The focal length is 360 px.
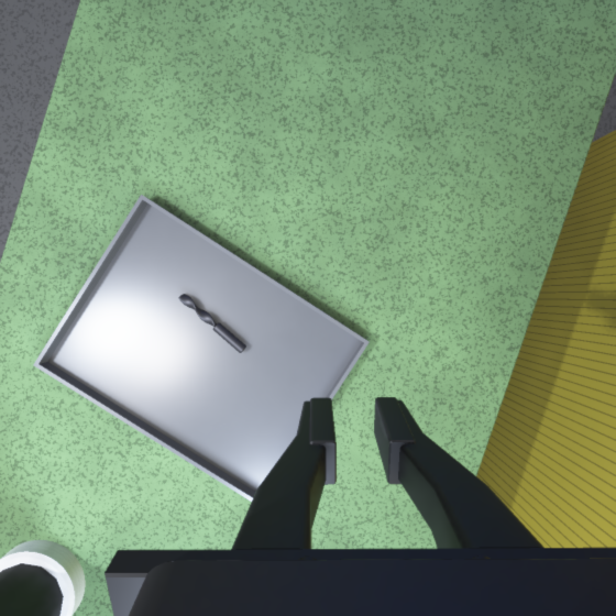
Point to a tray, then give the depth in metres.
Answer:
[182,355], 0.357 metres

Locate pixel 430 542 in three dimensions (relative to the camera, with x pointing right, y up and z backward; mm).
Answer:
(125, -240, -369)

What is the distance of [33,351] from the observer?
0.36 meters

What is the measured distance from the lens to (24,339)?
1.171ft

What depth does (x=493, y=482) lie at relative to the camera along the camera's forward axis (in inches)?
25.96

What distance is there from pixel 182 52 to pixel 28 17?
4.201ft

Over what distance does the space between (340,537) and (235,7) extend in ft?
1.76

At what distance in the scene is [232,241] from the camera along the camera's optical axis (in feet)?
1.17

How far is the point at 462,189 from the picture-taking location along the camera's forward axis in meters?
0.36

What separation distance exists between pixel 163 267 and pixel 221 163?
11.7cm

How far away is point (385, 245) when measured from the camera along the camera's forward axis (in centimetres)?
35.9

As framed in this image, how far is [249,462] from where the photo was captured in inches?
14.21

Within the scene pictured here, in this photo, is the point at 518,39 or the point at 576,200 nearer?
the point at 518,39

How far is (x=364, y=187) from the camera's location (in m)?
0.36

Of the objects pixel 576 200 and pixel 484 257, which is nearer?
pixel 484 257

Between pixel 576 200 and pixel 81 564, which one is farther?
pixel 576 200

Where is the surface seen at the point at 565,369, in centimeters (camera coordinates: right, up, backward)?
(41.3, -9.8, -57.8)

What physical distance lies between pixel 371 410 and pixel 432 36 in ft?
1.23
